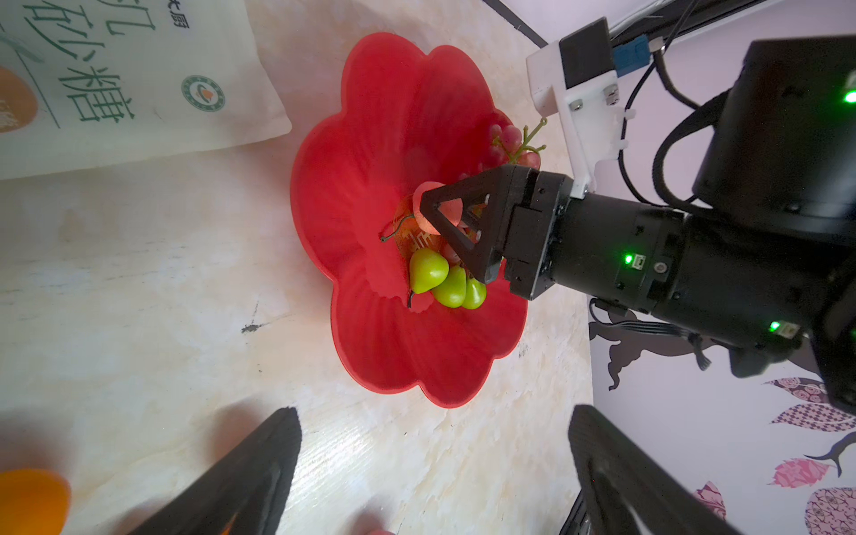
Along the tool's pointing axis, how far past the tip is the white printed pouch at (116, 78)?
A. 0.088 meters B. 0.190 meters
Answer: A. 0.088 meters
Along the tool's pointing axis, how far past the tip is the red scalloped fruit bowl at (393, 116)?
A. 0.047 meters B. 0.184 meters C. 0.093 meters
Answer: B. 0.184 meters
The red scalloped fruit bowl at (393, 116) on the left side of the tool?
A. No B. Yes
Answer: B. Yes
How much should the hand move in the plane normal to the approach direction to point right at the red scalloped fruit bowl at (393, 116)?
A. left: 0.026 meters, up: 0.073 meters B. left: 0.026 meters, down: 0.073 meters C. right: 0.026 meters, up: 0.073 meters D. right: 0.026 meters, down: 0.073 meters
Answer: A. left: 0.026 meters, up: 0.073 meters
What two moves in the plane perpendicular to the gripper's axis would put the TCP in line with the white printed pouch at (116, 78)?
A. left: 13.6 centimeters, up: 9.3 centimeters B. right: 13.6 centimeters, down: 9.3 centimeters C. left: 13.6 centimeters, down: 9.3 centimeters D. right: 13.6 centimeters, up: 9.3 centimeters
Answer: A. left: 13.6 centimeters, up: 9.3 centimeters
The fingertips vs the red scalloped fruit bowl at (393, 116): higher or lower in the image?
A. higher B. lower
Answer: B. lower
